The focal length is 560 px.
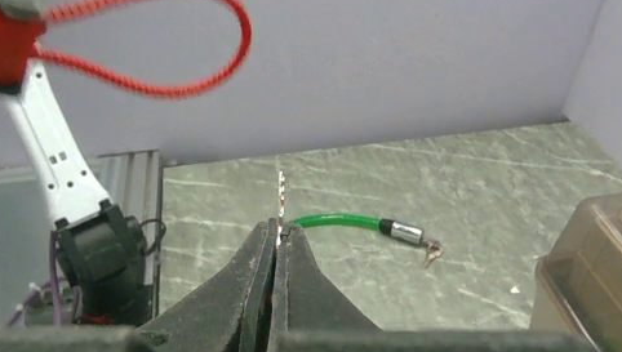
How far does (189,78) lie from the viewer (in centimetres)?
83.0

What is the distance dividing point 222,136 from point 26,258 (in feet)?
1.113

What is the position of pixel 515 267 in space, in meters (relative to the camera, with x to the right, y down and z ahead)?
(0.262, 0.117, 0.724)

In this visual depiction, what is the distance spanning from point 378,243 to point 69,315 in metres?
0.396

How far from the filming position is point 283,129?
3.017 feet

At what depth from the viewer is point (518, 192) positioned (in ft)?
2.735

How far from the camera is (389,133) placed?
96.8cm

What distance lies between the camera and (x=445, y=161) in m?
0.892

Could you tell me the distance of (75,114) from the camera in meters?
0.833

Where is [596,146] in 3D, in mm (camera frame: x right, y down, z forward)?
(469, -49, 924)

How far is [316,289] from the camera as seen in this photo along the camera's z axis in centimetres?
9.7

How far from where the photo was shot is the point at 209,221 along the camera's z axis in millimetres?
788

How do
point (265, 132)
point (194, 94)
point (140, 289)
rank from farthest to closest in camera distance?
point (265, 132) → point (194, 94) → point (140, 289)

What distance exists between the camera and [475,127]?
99.8cm

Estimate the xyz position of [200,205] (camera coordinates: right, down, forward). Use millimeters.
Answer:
(-161, 43, 814)

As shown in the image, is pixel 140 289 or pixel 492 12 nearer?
pixel 140 289

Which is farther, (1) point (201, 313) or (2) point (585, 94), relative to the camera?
(2) point (585, 94)

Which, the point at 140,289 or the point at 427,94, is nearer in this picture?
the point at 140,289

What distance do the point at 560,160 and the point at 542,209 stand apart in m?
0.128

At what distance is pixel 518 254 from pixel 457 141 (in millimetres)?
253

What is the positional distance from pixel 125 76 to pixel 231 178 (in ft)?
0.708

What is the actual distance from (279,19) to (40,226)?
445mm

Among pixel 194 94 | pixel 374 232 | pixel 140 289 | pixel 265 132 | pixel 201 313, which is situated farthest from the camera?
pixel 265 132
